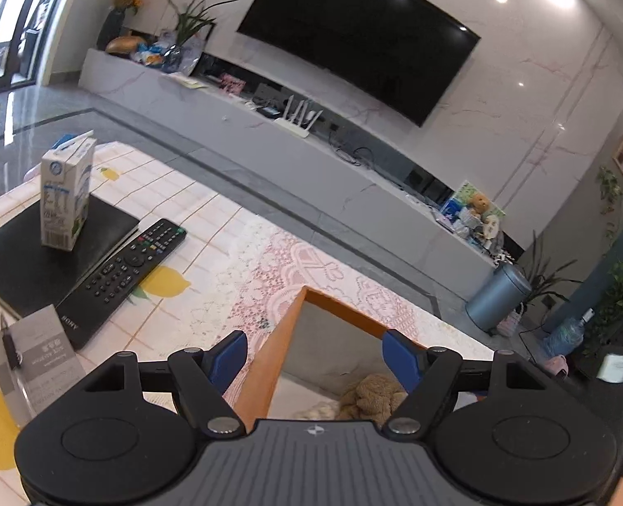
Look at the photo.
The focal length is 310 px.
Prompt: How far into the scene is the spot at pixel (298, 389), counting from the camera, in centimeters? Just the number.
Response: 28.9

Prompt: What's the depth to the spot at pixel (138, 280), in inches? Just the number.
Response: 10.9

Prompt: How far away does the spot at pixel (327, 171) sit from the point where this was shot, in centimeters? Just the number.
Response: 158.7

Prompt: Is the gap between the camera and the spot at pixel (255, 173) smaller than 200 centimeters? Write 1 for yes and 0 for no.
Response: 1

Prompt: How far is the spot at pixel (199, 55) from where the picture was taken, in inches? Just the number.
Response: 60.4

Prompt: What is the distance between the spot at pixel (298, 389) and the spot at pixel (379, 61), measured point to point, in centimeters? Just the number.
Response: 162.9

